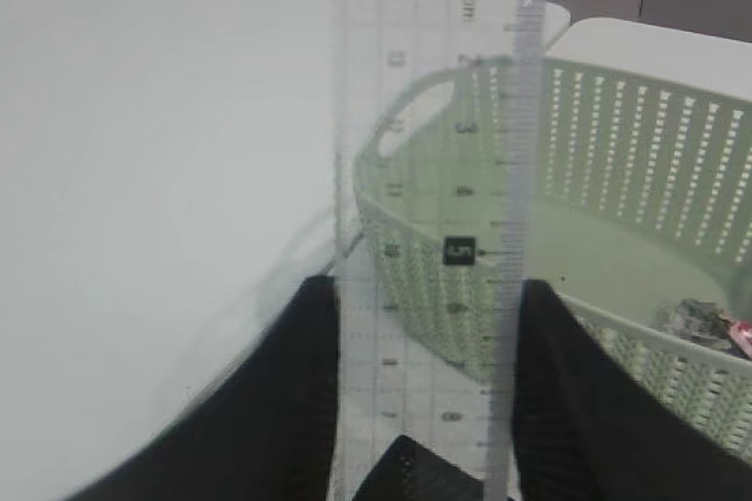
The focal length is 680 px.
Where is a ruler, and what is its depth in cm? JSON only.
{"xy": [414, 33], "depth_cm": 10.2}
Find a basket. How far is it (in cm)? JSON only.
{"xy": [679, 193], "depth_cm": 36.3}
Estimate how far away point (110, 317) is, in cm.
36.0
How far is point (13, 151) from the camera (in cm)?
48.9
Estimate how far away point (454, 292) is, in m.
0.112
